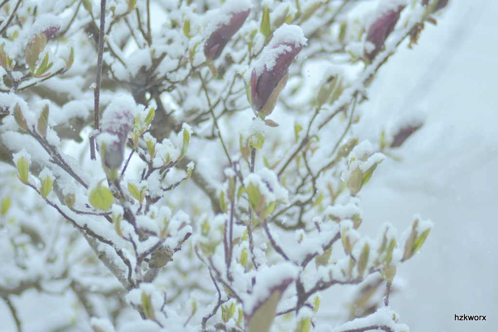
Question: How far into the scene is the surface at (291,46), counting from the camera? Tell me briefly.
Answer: Roughly 300 mm from the viewpoint.

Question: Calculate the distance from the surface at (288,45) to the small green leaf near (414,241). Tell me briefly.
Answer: Estimated: 159 mm.

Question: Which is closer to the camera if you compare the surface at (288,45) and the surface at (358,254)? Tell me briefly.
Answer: Closer: the surface at (358,254)

